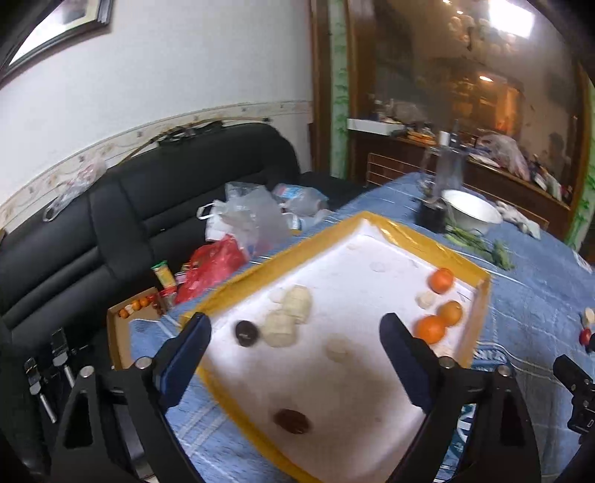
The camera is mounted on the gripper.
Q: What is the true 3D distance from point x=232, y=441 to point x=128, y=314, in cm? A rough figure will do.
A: 68 cm
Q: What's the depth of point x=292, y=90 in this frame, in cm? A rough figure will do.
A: 123 cm
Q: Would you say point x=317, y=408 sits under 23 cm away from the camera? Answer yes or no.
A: yes
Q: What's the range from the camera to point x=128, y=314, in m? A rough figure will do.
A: 0.59 m
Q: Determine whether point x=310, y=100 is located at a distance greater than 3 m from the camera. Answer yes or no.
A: no
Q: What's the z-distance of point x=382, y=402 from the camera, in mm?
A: 158 mm
